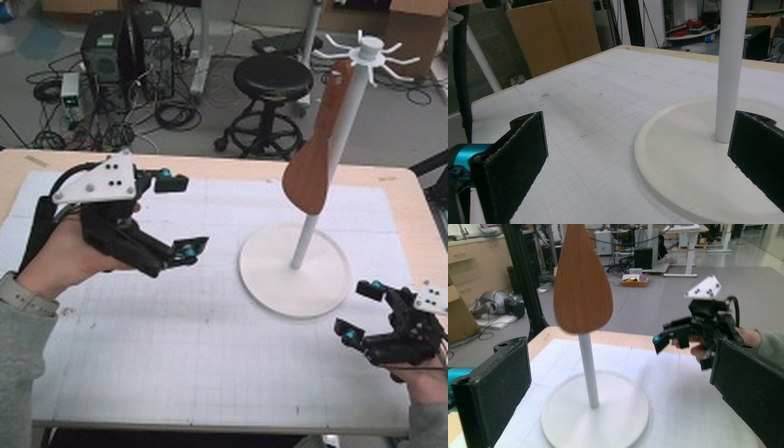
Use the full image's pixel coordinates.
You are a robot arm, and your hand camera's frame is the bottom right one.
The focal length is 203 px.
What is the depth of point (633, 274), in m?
3.042
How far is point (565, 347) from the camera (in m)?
0.605
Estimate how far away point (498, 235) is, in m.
2.883
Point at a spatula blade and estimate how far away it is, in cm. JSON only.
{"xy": [582, 280], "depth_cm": 24.4}
